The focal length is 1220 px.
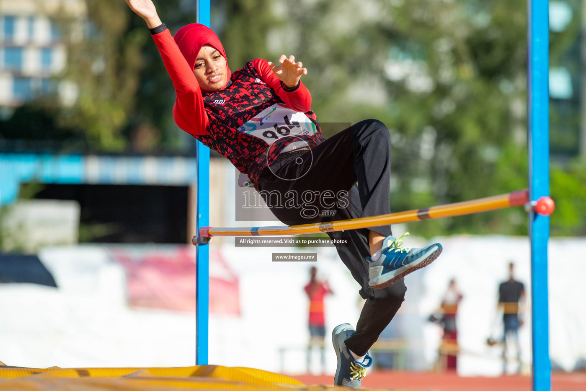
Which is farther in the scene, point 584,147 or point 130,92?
point 584,147

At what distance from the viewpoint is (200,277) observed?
5.69m

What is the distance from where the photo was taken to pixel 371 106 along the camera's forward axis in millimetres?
33118

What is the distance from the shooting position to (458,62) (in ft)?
109

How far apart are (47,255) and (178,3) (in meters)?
19.0

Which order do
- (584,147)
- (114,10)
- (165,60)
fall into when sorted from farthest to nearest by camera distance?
(584,147) > (114,10) > (165,60)

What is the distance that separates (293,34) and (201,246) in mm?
28042

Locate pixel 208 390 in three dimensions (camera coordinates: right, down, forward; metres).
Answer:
(-0.25, 0.57, 3.57)

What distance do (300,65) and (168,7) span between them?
28831mm

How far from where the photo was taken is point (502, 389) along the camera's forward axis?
12.8 meters

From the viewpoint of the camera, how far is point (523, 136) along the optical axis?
43.2 metres

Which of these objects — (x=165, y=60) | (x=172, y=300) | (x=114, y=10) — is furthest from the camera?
(x=114, y=10)

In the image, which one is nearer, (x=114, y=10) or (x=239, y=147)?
(x=239, y=147)

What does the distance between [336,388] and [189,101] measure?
134cm

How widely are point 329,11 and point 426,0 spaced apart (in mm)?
2668

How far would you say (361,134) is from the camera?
13.7 feet

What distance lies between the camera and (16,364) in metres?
12.4

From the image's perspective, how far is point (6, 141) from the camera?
34.2 meters

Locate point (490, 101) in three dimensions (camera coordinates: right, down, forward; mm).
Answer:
(5371, -2549, 33117)

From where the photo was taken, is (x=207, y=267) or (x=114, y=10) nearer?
(x=207, y=267)

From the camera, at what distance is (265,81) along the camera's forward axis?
5284 mm

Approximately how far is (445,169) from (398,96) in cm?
261

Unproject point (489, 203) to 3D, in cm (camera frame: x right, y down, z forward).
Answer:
(49, 2, 306)
